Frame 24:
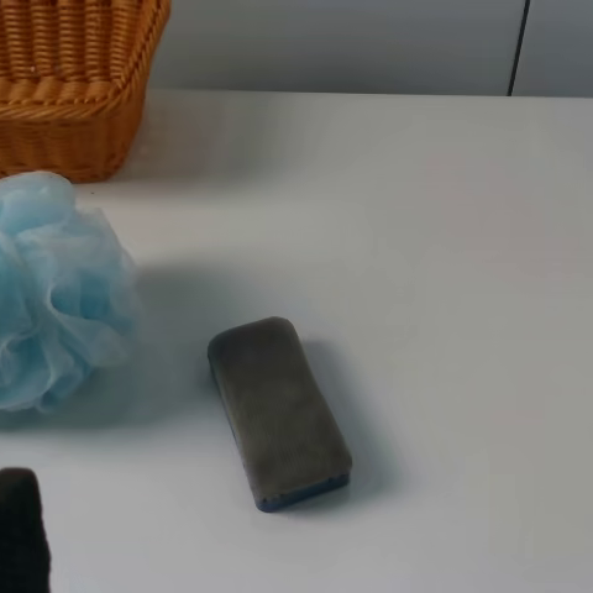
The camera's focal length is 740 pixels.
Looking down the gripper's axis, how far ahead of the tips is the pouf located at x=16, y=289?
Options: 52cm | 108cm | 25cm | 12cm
25cm
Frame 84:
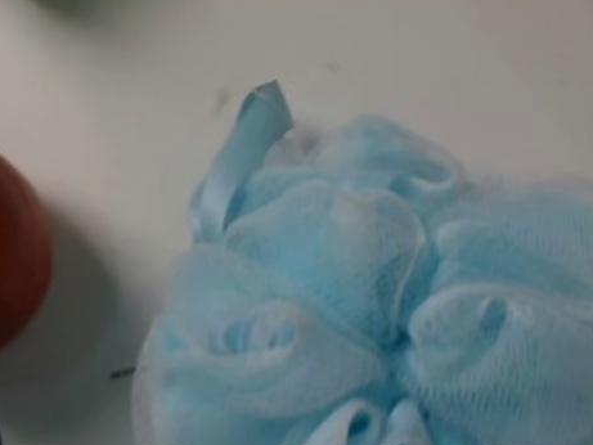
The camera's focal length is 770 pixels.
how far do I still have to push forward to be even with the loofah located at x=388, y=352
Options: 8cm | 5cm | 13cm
5cm
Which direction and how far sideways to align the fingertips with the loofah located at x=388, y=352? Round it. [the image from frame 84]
right by 2cm
